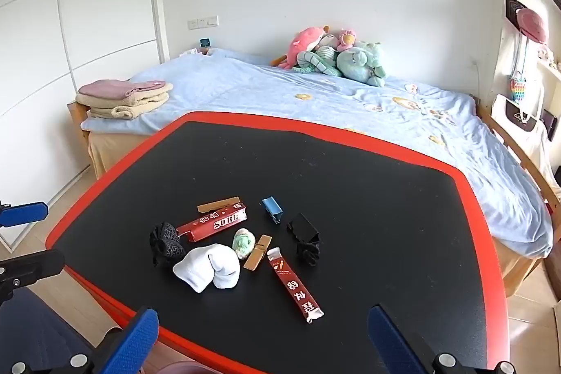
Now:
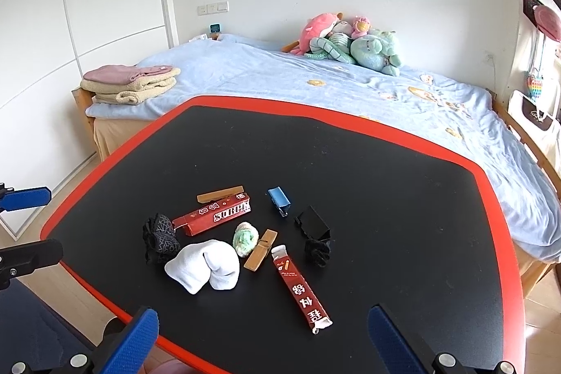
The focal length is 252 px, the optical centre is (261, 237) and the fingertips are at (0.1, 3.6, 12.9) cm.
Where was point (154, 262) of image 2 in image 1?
[162, 265]
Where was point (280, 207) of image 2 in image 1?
[274, 214]
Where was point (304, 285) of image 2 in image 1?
[297, 281]
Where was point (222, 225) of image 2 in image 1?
[221, 232]
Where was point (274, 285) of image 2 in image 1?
[271, 282]
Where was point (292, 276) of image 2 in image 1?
[286, 274]
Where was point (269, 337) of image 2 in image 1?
[268, 328]
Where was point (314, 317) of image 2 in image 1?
[307, 308]
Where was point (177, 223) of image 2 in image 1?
[181, 231]
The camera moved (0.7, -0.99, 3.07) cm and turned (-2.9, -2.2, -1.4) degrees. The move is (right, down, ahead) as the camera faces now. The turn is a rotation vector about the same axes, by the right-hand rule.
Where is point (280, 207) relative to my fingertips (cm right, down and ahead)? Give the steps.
Same point in image 1: (274, 214)
Lens distortion: small
Corrected for the turn = (274, 214) rotated by (2.9, 2.2, 1.4) degrees = (285, 201)
Disparity in y = 201 − 207 = -6 px, too small to triangulate
Estimated depth ≈ 27.7 cm
Right of the camera = (x − centre x) × depth ÷ focal length = (280 − 261) × 27.7 ÷ 252 = 2.1 cm
Down from the camera = (y − centre y) × depth ÷ focal length = (207 − 237) × 27.7 ÷ 252 = -3.3 cm
From the fingertips = (right, down, depth) − fingertips = (2.1, -3.3, 27.7) − (0.1, 3.6, 12.9) = (2.0, -6.9, 14.8) cm
Between the fingers? no
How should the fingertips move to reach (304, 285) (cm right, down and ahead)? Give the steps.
Same point in image 1: (297, 281)
Lens distortion: small
Corrected for the turn = (297, 281) rotated by (2.9, 2.2, 1.4) degrees = (306, 269)
Disparity in y = 269 − 285 = -16 px
Pixels from centre = 269 − 237 = 32 px
Depth = (focal length × move down − pixels from centre × move ahead) ÷ disparity = (252 × (-0.99) − 32 × 3.07) ÷ (-16) = (-249.48 − 98.24) ÷ (-16) = -347.72 ÷ (-16) = 21.7 cm
Right of the camera = (x − centre x) × depth ÷ focal length = (304 − 261) × 21.7 ÷ 252 = 3.7 cm
Down from the camera = (y − centre y) × depth ÷ focal length = (285 − 237) × 21.7 ÷ 252 = 4.1 cm
From the fingertips = (right, down, depth) − fingertips = (3.7, 4.1, 21.7) − (0.1, 3.6, 12.9) = (3.6, 0.5, 8.8) cm
Between the fingers? no
